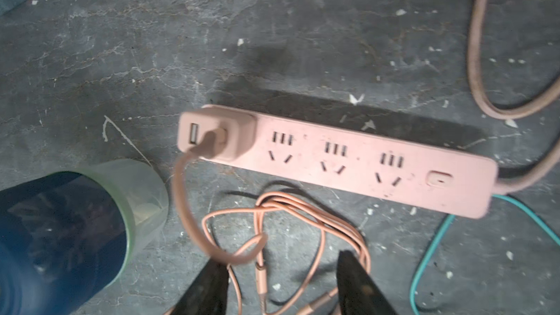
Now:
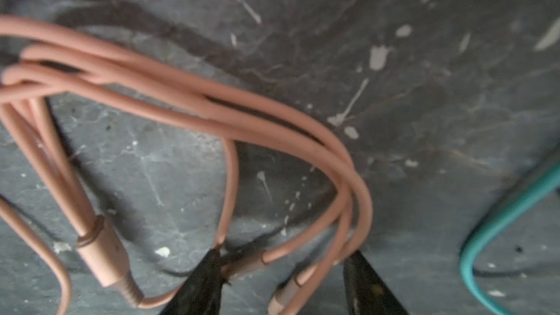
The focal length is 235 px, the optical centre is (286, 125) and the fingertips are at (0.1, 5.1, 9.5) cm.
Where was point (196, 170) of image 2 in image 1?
[306, 243]
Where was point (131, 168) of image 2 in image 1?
[281, 240]
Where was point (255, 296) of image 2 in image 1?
out of view
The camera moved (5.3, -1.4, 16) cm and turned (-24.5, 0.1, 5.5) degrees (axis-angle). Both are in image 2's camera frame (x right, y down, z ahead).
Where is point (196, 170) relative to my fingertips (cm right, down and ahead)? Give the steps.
Match in image 1: (306, 243)
Lens distortion: small
Corrected for the turn = (306, 243) rotated by (24.5, -0.1, -5.5) degrees = (309, 132)
Disparity in x = 309 - 196 = 113 px
Pixels from centre = 309 - 286 = 23 px
Depth = (focal length * move right - pixels from centre * move ahead) / disparity = (235 * 5.3 - 23 * 16) / 113 = (1245.5 - 368) / 113 = 877.5 / 113 = 7.8 cm
Right of the camera = (x - centre x) * depth / focal length = (196 - 286) * 7.8 / 235 = -3.0 cm
Down from the camera = (y - centre y) * depth / focal length = (170 - 125) * 7.8 / 235 = 1.5 cm
From the fingertips = (right, down, depth) - fingertips = (-3.0, 1.5, 7.8) - (0.1, 5.1, 9.5) = (-3.1, -3.6, -1.7) cm
If I closed now, would that point be between the fingertips? no
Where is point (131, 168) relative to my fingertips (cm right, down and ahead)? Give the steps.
Match in image 1: (281, 240)
Lens distortion: small
Corrected for the turn = (281, 240) rotated by (24.5, -0.1, -5.5) degrees = (286, 132)
Disparity in x = 286 - 131 = 155 px
Pixels from centre = 286 - 286 = 0 px
Depth = (focal length * move right - pixels from centre * move ahead) / disparity = (235 * 5.3 - 0 * 16) / 155 = (1245.5 - 0) / 155 = 1245.5 / 155 = 8.0 cm
Right of the camera = (x - centre x) * depth / focal length = (131 - 286) * 8.0 / 235 = -5.3 cm
Down from the camera = (y - centre y) * depth / focal length = (168 - 125) * 8.0 / 235 = 1.5 cm
From the fingertips = (right, down, depth) - fingertips = (-5.3, 1.5, 8.0) - (0.1, 5.1, 9.5) = (-5.4, -3.6, -1.5) cm
If I closed now, would that point be between the fingertips? no
